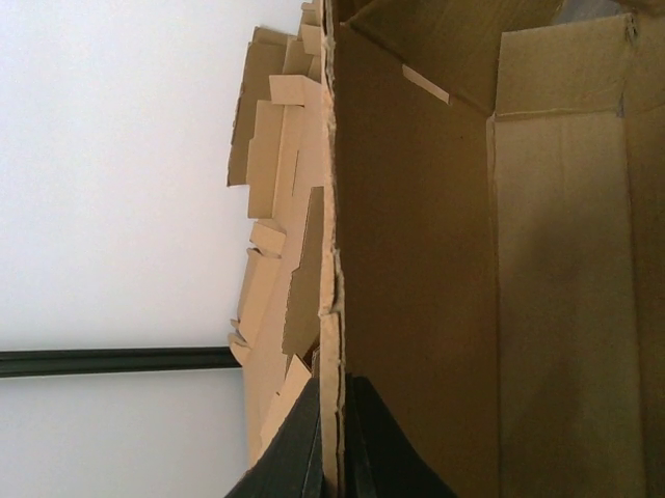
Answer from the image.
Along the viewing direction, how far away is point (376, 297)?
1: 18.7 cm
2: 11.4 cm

2

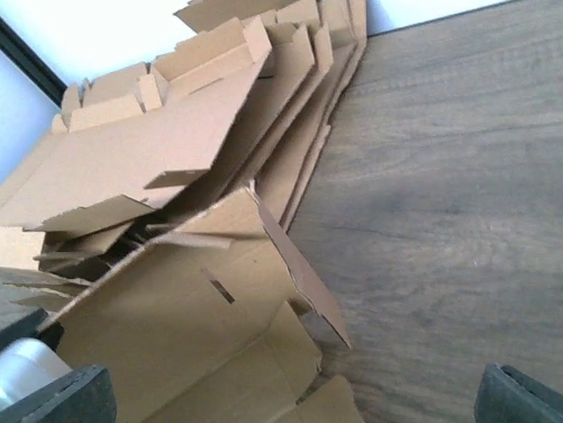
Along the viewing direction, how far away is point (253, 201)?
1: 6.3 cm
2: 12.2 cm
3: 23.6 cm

3

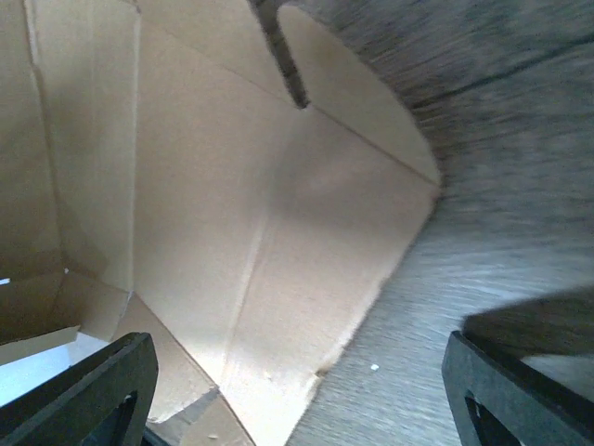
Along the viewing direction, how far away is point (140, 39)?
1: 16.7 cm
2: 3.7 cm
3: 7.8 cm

1

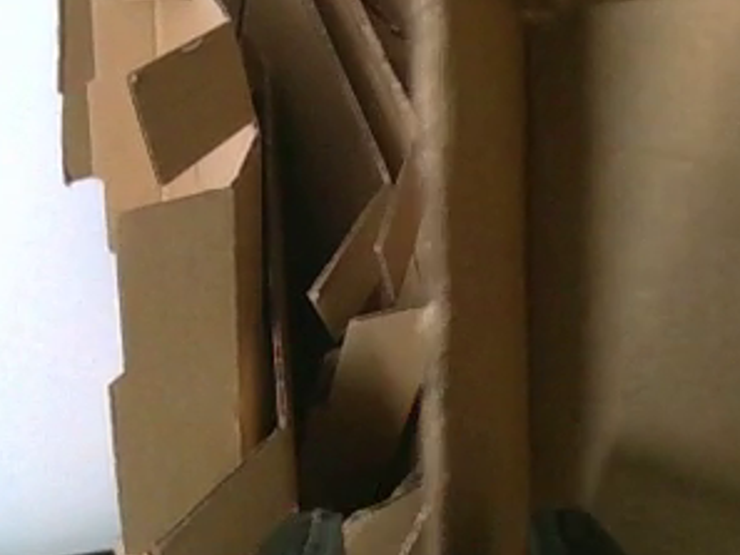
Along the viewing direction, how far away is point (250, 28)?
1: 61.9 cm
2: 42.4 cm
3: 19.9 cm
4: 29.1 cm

2

